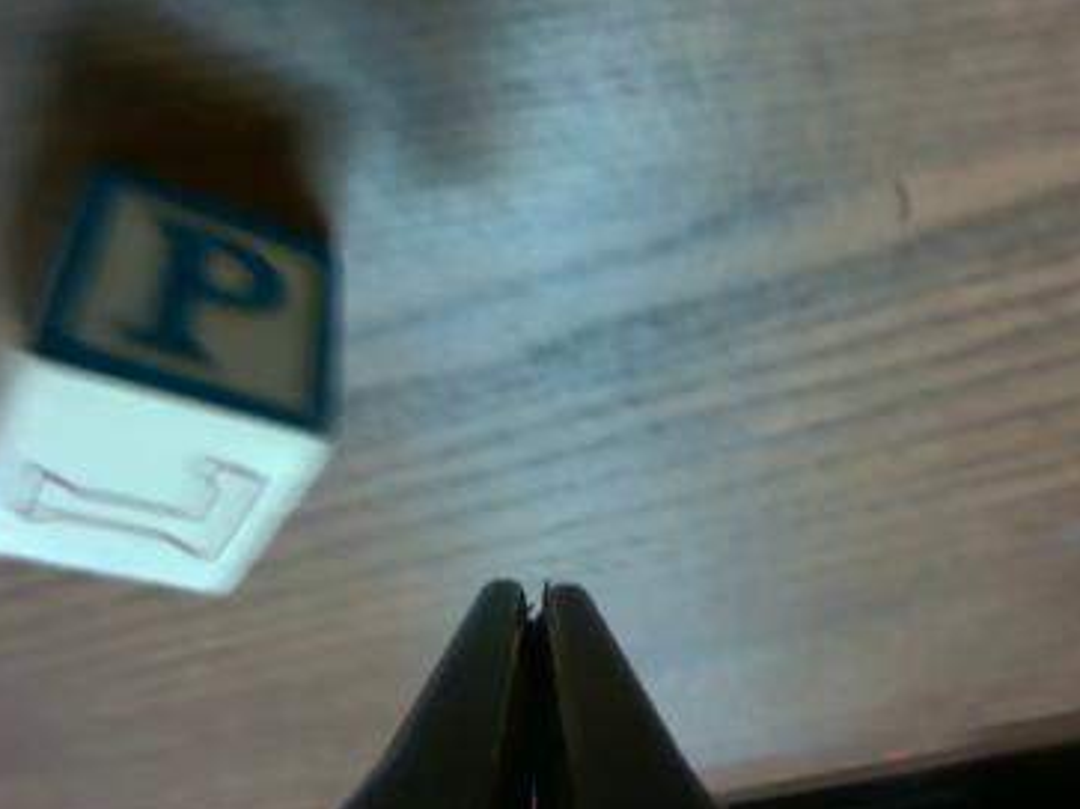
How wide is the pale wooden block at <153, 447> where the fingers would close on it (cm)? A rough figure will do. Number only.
3
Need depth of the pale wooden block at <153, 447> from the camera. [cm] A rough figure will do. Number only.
9
